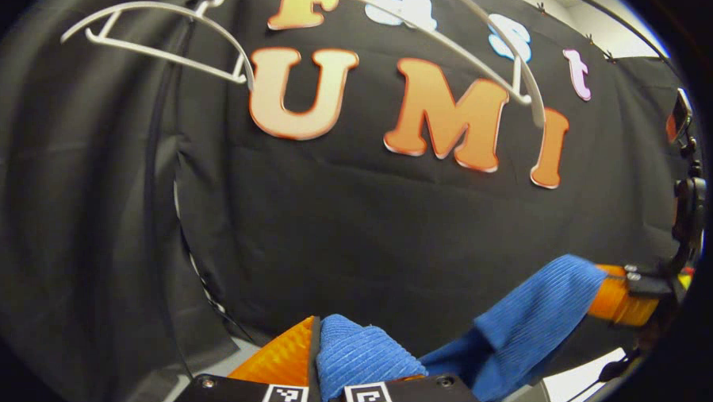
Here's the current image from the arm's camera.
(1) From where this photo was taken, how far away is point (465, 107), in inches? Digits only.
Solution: 23.2
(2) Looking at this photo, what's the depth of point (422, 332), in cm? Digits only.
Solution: 76.0
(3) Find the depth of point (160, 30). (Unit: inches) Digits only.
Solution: 16.2
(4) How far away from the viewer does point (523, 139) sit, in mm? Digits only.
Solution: 604
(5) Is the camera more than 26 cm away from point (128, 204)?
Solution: yes
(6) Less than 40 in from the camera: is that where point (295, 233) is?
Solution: yes
